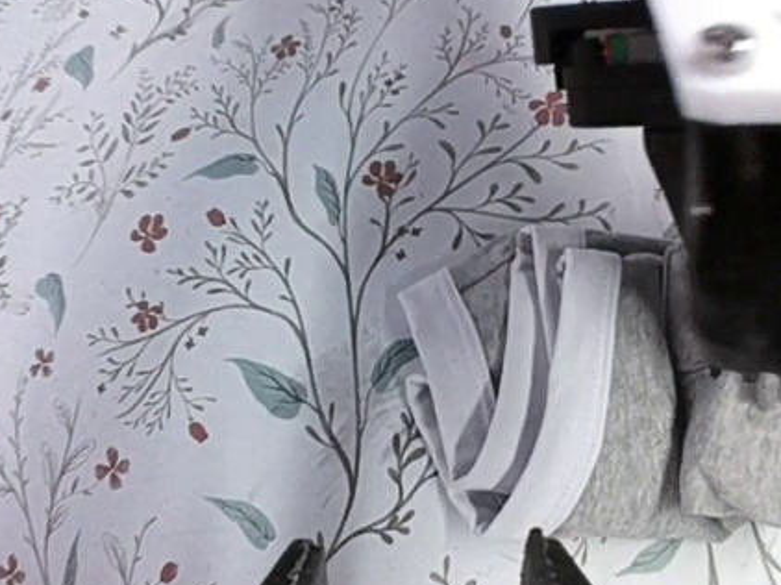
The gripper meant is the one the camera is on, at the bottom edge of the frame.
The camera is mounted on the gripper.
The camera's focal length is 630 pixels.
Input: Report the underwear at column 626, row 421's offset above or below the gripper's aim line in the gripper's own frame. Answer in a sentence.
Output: The gripper's vertical error to the underwear at column 626, row 421, expressed in its own frame, is 2.8 cm down.
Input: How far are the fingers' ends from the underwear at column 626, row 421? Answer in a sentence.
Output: The gap between the jaw tips and the underwear at column 626, row 421 is about 9.1 cm.
